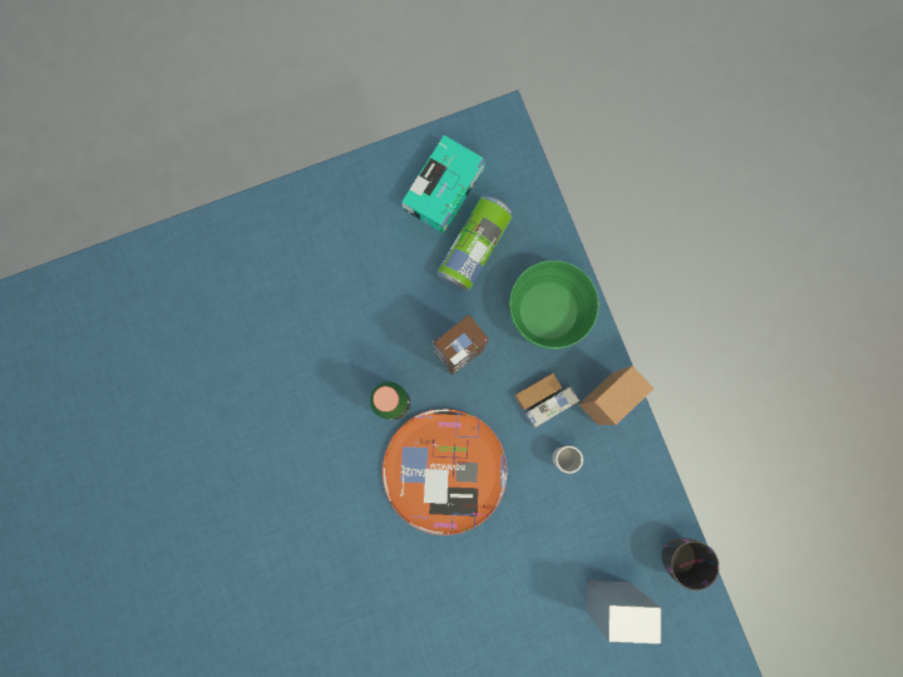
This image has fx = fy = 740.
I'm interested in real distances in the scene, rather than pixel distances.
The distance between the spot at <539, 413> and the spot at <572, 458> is 0.081 m.
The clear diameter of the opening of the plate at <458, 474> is 0.171 m.
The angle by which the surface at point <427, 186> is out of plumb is 90 degrees.
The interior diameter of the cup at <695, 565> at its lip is 0.059 m.
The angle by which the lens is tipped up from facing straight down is 7 degrees.
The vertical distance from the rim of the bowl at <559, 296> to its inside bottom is 0.057 m.
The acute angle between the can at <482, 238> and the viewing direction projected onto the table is 27 degrees.
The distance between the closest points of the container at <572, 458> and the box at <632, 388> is 0.050 m.
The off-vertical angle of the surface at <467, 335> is 90 degrees.
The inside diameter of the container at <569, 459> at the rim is 0.032 m.
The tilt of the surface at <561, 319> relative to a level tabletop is 0 degrees.
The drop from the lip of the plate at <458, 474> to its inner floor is 0.010 m.
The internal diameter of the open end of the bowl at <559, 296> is 0.119 m.
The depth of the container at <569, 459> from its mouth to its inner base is 0.051 m.
